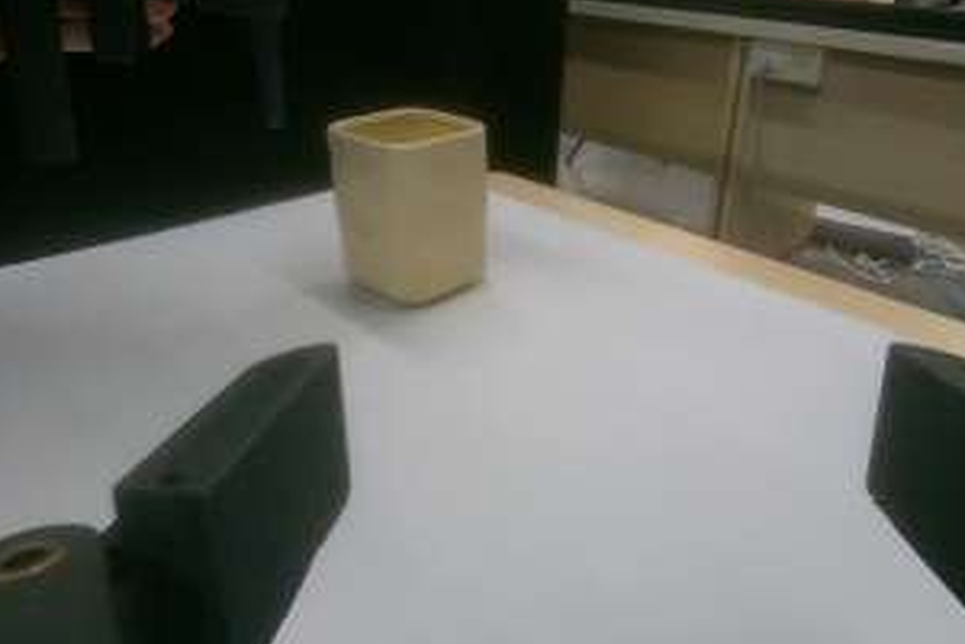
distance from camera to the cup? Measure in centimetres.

I'd say 42cm.

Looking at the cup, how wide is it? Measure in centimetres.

My estimate is 10cm.

